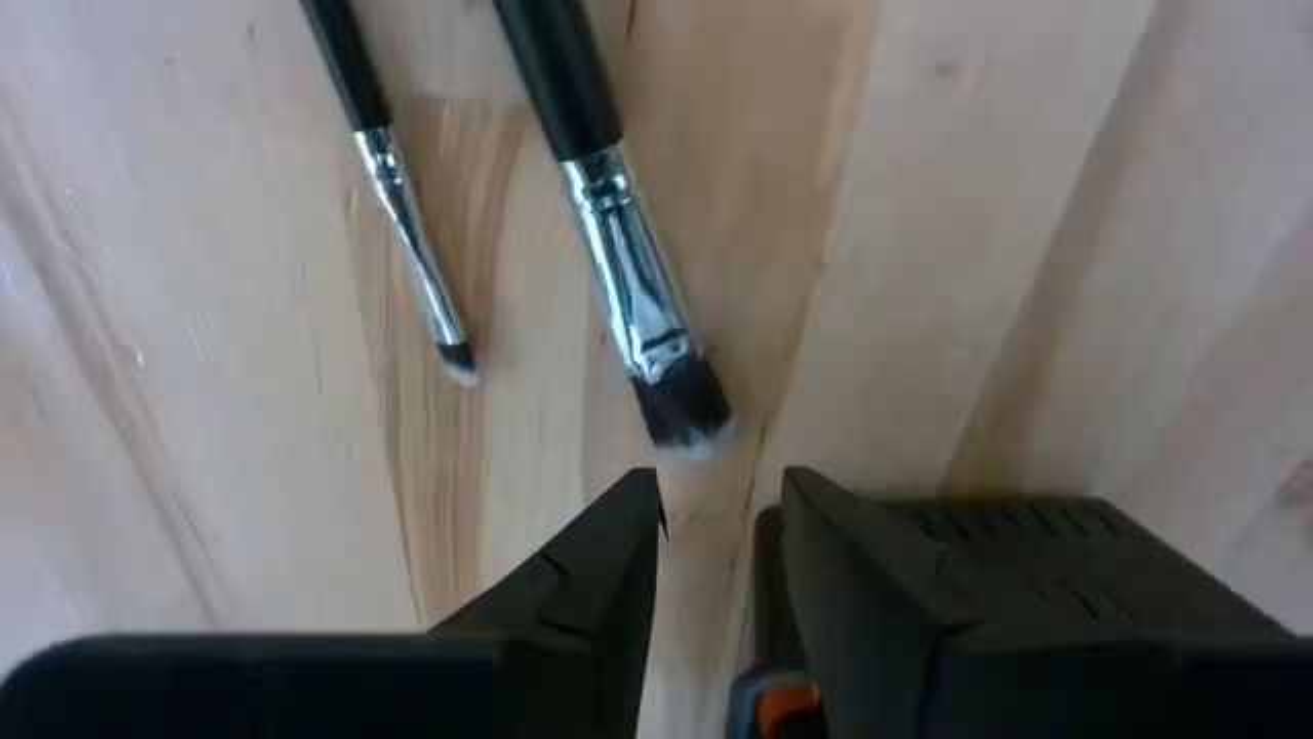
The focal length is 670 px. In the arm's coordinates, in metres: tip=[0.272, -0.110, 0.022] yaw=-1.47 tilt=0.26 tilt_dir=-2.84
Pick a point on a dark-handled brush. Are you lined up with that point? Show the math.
Dark-handled brush: pixel (366, 93)
Spot straight below the gripper: (704, 382)
Error right in the picture ≈ -0.055 m
Error up in the picture ≈ 0.057 m
Picture right, in the arm's axes = (cos(yaw), sin(yaw)) = (cos(-1.47), sin(-1.47)) = (0.101, -0.995)
Picture up, in the arm's axes = (-sin(yaw), cos(yaw)) = (0.995, 0.101)
Move = error right * picture right + error up * picture up = -0.055 * (0.101, -0.995) + 0.057 * (0.995, 0.101) = (0.051, 0.060) m
Target = tip + move = (0.272, -0.110) + (0.051, 0.060) = (0.323, -0.050) m
Distance to move = sqrt(0.051^2 + 0.060^2) = 0.079 m
Lined up (within 0.02 m)? 0.079 >= 0.02, so no
